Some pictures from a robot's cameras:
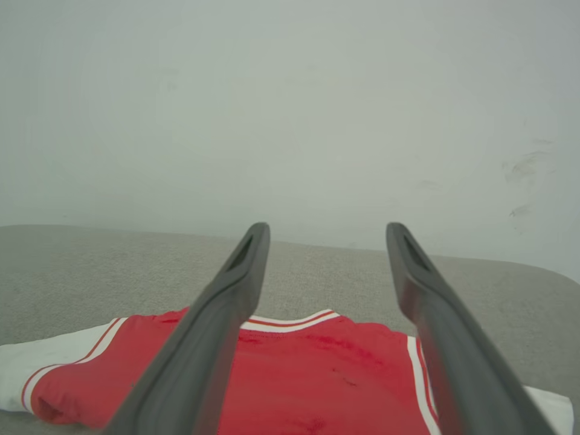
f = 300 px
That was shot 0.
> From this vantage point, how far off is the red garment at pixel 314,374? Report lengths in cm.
About 23.1cm.
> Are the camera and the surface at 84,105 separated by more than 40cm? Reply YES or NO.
YES.
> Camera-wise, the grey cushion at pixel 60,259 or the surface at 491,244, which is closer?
The grey cushion at pixel 60,259.
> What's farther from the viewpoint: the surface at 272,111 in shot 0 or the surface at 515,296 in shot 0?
The surface at 272,111 in shot 0.
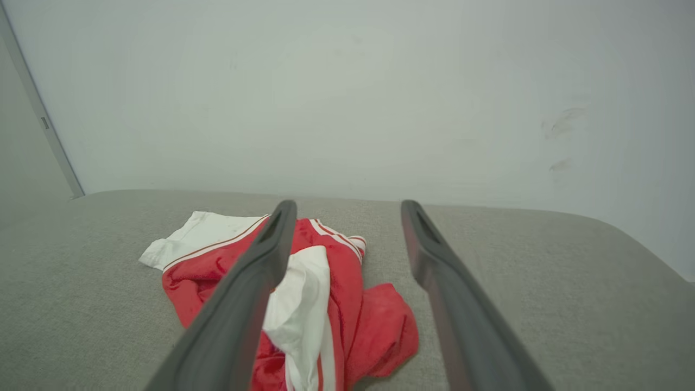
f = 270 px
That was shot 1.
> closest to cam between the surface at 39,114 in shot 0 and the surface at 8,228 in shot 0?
The surface at 8,228 in shot 0.
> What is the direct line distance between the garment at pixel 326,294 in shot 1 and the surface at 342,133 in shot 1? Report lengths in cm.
About 49.7cm.
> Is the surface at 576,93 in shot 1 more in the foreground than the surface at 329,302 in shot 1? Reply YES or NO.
NO.
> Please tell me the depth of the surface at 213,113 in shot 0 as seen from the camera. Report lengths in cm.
About 64.5cm.
